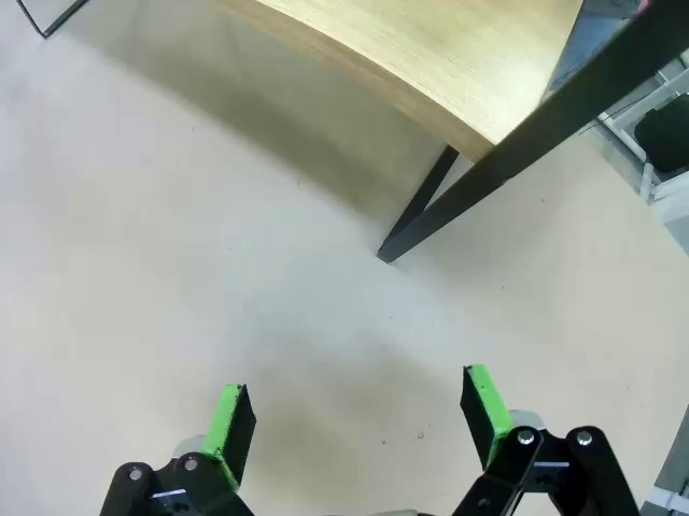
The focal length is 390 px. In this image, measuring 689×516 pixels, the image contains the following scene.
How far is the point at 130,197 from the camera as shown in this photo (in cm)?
24.4

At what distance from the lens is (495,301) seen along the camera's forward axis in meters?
0.267

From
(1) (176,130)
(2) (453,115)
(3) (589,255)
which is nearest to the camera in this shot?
(2) (453,115)

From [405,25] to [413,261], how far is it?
0.574ft

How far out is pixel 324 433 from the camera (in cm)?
23.8

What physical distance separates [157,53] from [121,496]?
1.054 feet

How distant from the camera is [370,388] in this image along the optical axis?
0.808 feet

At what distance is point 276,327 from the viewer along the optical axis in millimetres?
245

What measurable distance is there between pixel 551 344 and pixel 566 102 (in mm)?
244

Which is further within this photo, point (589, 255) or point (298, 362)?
point (589, 255)

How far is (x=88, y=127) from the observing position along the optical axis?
247 mm

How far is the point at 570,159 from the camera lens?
0.300 metres

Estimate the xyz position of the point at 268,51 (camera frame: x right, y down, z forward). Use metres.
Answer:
(-0.062, -0.174, 0.277)

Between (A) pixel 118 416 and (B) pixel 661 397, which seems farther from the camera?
(B) pixel 661 397

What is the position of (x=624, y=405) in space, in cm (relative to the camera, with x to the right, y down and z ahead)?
(25.2, 12.7, 27.0)

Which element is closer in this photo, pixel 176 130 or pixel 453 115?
pixel 453 115

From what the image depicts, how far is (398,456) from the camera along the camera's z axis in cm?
24.1

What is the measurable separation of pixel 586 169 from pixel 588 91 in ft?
0.951

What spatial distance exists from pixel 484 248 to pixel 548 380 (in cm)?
11.5

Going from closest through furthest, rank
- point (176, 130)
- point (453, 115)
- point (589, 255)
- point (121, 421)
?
point (453, 115) → point (121, 421) → point (176, 130) → point (589, 255)

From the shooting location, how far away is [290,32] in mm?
113

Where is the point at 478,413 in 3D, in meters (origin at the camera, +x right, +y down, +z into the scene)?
(0.041, 0.045, 0.109)

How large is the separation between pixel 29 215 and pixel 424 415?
1.091 feet
